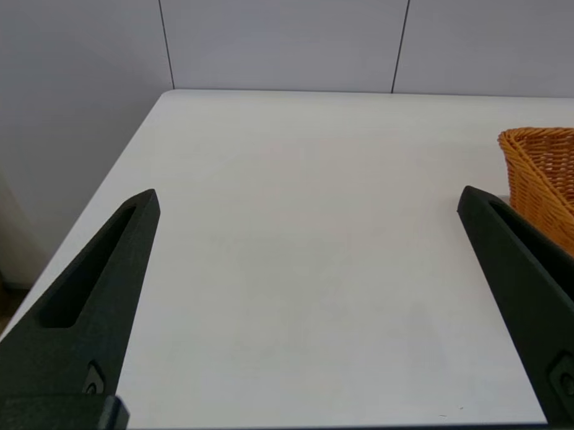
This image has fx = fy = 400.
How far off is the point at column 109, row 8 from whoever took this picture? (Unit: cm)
~61.3cm

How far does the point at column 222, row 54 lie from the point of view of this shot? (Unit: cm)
~65.4cm

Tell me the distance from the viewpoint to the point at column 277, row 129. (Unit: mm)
~583mm

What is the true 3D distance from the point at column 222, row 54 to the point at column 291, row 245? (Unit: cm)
~40.2cm

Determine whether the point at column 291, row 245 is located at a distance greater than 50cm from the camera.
No

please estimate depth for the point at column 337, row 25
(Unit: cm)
~61.9cm

